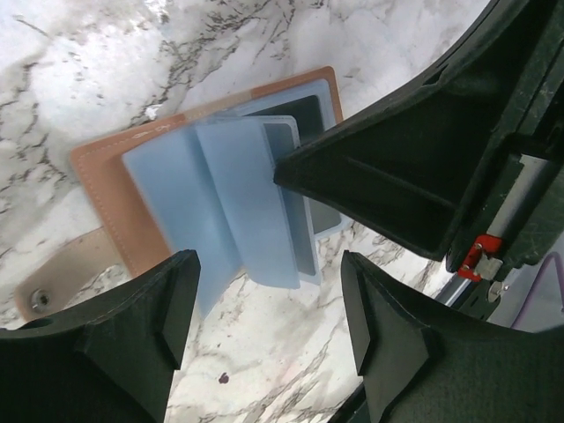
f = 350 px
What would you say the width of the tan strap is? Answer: 0.9 inches
